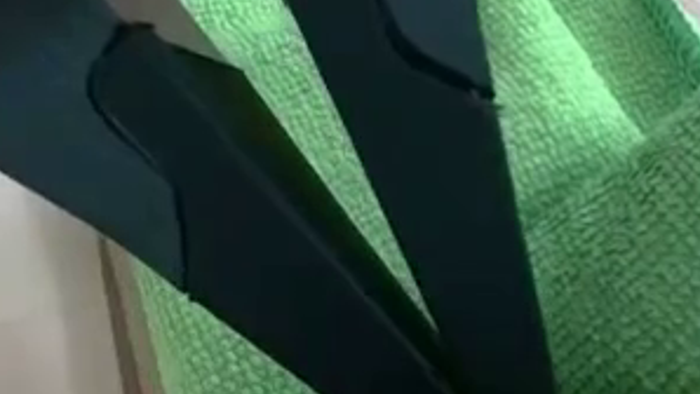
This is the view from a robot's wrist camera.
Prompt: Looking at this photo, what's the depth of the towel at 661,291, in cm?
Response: 10.0 centimetres

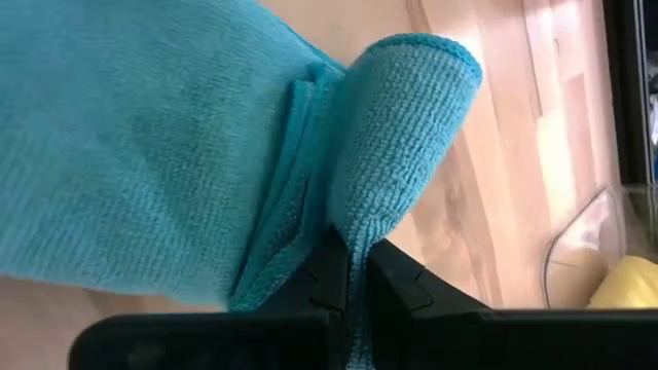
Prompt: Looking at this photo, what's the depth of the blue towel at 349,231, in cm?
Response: 8.9 centimetres

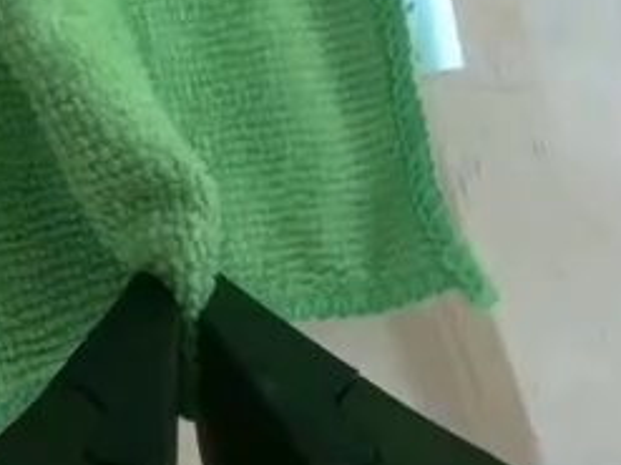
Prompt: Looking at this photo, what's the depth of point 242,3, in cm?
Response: 13.2 centimetres

